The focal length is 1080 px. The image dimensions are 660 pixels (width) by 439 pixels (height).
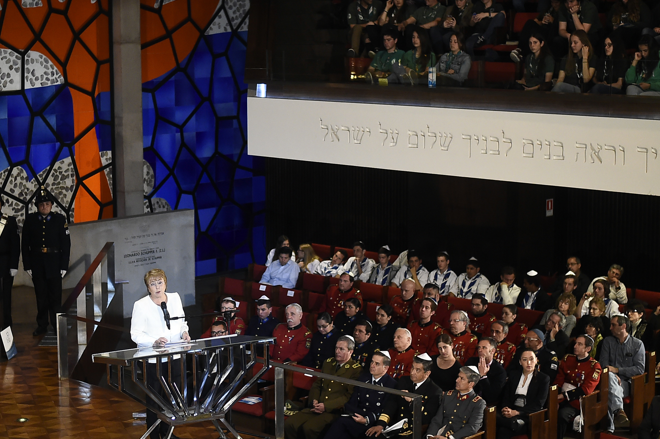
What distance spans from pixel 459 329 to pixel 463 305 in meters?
1.41

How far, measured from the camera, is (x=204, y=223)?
1576 cm

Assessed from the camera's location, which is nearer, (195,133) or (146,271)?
(146,271)

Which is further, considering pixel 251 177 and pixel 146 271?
pixel 251 177

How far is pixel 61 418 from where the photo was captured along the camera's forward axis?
8464 millimetres

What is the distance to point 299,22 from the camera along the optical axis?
13778 mm

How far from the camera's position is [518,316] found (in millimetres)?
10903

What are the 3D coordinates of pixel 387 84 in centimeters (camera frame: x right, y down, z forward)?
(66, -154, 1230)

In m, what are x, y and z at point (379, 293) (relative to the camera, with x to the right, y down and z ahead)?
(0.54, 0.82, 11.97)

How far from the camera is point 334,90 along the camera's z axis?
12844mm

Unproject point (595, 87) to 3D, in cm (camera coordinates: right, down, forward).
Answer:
(257, -128, 1060)

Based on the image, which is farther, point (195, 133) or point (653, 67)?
point (195, 133)

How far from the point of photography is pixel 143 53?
14.8m

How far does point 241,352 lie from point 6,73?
7416 millimetres

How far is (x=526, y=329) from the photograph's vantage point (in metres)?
10.1

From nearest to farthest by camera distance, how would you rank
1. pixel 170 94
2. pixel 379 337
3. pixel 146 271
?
pixel 379 337 < pixel 146 271 < pixel 170 94

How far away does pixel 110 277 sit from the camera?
10.7 meters

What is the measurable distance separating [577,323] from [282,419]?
3532 mm

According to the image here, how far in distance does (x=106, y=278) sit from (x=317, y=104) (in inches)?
150

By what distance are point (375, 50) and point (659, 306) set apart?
4.37 meters

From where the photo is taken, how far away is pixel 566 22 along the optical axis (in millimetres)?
10811

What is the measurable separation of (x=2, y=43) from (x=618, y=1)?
7.37 meters

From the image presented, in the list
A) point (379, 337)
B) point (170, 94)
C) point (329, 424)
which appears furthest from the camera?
point (170, 94)
